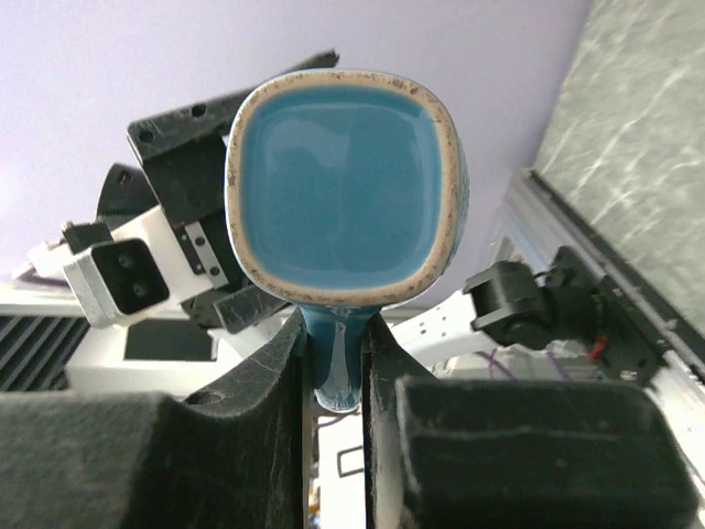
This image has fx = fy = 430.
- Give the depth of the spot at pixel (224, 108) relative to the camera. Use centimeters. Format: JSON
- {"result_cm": 24.9}
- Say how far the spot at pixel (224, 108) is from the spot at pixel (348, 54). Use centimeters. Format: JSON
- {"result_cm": 39.9}
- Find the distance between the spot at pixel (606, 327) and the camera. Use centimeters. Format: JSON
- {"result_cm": 47.4}
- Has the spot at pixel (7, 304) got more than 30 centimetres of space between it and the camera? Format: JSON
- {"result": true}
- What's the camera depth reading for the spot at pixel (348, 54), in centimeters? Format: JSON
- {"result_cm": 59.1}
